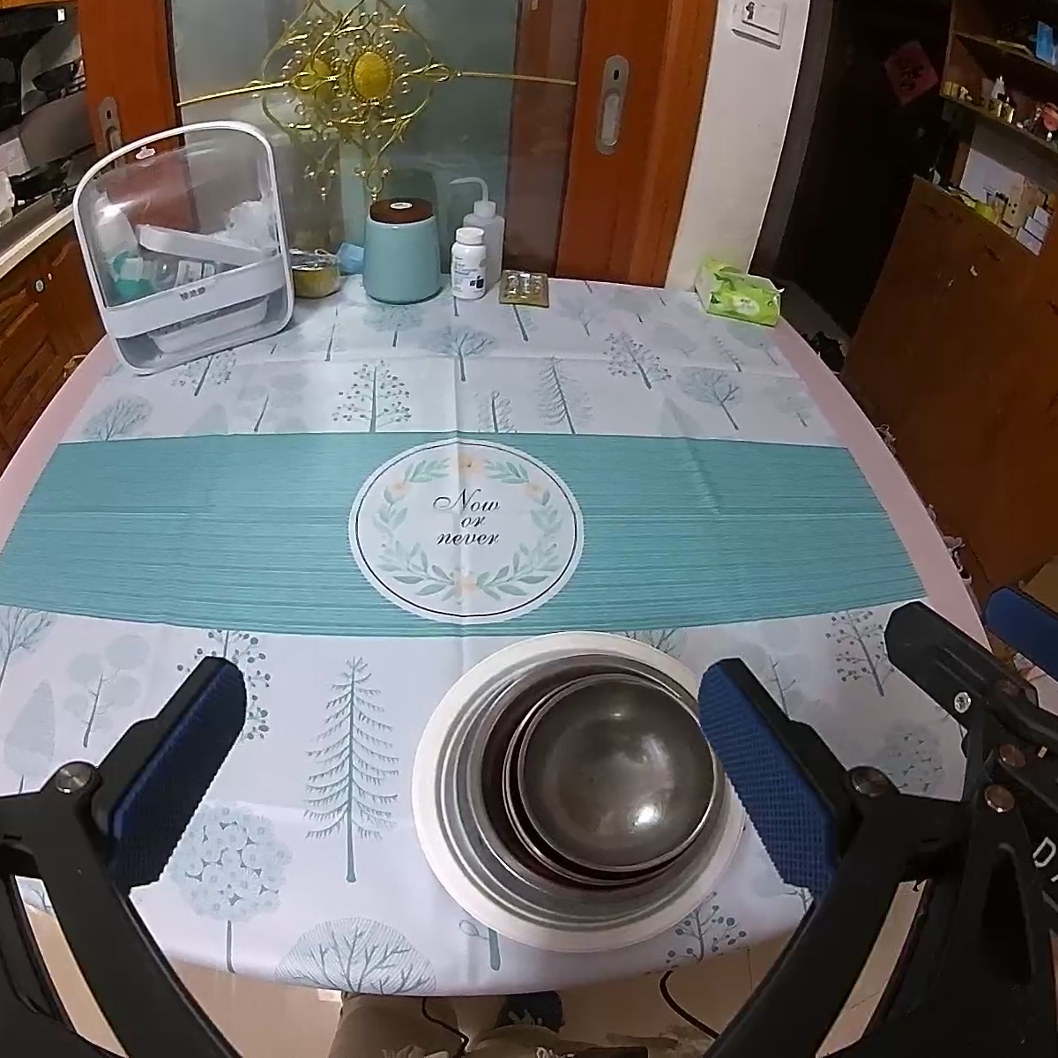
Compared with the gold ornament, does the blister pack located at (525,287) have more room between it and the photo's bottom edge?
no
If the gold ornament got shoved toward the green tissue pack located at (739,292), would it move to the right from the camera's view?
yes
After a vertical flip (top swapped with bottom), which half of the image would the gold ornament be in, left or right?
left
To move the view from the blister pack located at (525,287) over to the green tissue pack located at (739,292), should the frame pan left or right?
right
After a quarter turn clockwise of the image, which of the white pill bottle located at (467,264) or the wreath emblem lies closer to the right edge?
the white pill bottle
